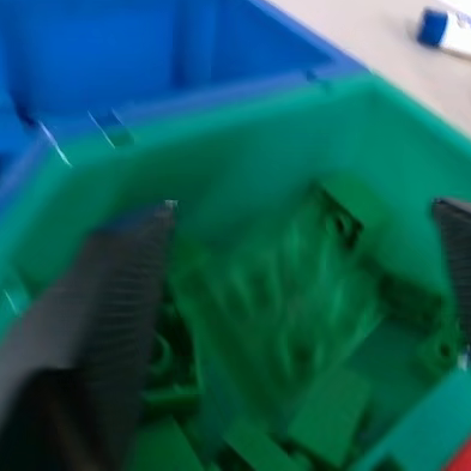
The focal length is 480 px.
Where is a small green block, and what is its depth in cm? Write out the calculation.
Location: (324, 429)
Edges: (305, 401), (357, 427)
Span in the image = √((357 − 305)² + (427 − 401)²) = 58 px
True span ≈ 1.9 cm
Distance = focal length × true span / span in the image = 480 × 1.9 / 58 = 15.7 cm
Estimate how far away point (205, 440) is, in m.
0.15
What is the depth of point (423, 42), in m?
0.49
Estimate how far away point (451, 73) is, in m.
0.45
